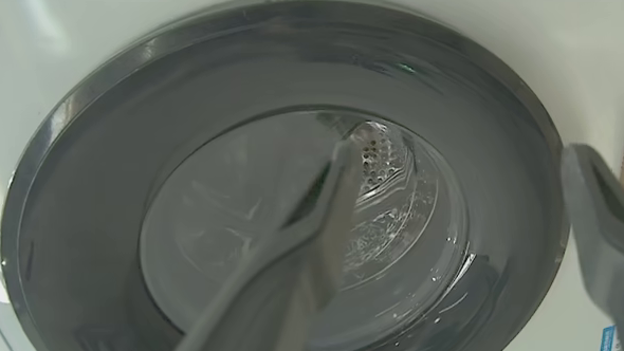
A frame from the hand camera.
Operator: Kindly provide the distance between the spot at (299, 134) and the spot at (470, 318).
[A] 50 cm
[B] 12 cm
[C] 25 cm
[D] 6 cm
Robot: [C] 25 cm
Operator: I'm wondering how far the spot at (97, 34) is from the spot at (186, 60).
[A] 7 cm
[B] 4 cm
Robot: [A] 7 cm
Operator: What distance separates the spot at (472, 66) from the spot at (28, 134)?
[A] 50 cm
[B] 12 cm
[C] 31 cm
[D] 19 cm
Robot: [C] 31 cm
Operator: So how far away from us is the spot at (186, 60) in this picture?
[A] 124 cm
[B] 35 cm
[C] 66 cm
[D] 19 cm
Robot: [B] 35 cm
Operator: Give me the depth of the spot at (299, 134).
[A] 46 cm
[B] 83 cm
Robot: [A] 46 cm
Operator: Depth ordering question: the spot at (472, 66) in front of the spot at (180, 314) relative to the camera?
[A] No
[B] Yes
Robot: [B] Yes
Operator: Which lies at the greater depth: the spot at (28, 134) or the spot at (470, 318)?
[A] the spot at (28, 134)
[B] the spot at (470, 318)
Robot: [B] the spot at (470, 318)
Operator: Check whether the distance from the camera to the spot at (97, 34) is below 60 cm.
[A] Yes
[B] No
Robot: [A] Yes
